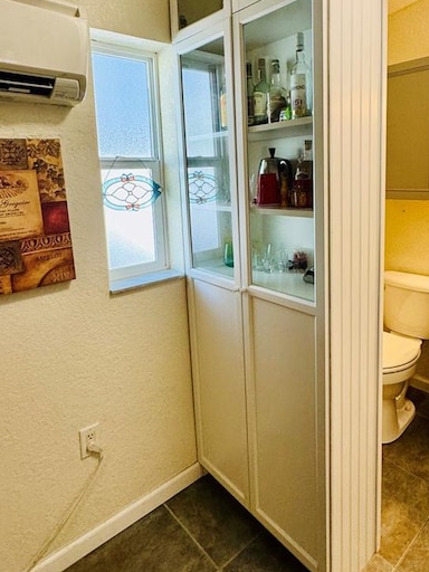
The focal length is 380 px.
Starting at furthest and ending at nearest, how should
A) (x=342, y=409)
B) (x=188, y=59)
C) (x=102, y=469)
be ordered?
(x=102, y=469) > (x=188, y=59) > (x=342, y=409)

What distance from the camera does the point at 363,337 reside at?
1226 millimetres

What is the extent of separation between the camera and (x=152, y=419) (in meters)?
1.83

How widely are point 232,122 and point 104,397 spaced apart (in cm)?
117

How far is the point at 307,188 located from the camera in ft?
3.96

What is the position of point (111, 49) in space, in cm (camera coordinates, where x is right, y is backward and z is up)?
(-42, -148, 99)

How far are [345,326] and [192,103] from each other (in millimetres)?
1109

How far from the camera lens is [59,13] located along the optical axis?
109 centimetres

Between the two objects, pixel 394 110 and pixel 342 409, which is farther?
pixel 394 110

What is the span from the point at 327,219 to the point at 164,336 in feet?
3.28

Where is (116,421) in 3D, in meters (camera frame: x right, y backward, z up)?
(-0.37, -1.72, -0.52)

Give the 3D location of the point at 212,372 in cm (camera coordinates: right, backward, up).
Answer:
(1, -174, -35)

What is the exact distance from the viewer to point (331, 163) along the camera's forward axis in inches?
38.1

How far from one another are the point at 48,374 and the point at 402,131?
1.97 meters

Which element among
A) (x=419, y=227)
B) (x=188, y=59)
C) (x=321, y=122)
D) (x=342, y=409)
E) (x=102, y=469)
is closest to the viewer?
(x=321, y=122)

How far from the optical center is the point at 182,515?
187 centimetres

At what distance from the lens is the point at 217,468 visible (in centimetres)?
189

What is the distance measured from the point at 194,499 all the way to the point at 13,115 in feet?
5.74

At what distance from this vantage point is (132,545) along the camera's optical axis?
1774mm

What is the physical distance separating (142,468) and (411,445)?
1.36 metres

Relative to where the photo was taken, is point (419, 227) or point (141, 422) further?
point (419, 227)

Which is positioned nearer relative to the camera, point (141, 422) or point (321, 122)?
point (321, 122)

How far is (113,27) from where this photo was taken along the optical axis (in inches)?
52.5
